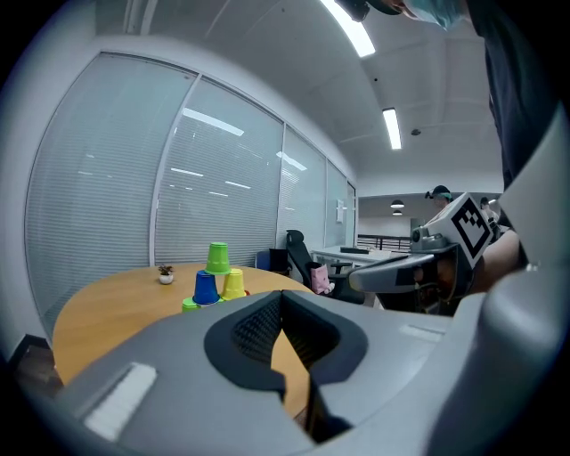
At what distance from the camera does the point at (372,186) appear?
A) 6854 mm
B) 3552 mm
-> B
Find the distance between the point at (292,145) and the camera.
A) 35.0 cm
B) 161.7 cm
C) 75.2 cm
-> B
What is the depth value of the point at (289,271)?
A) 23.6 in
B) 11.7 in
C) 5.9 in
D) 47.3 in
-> D
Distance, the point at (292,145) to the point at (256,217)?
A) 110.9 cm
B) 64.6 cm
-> A
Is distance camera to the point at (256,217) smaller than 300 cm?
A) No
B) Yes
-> B
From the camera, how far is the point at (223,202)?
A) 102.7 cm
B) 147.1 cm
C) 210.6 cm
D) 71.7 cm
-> A
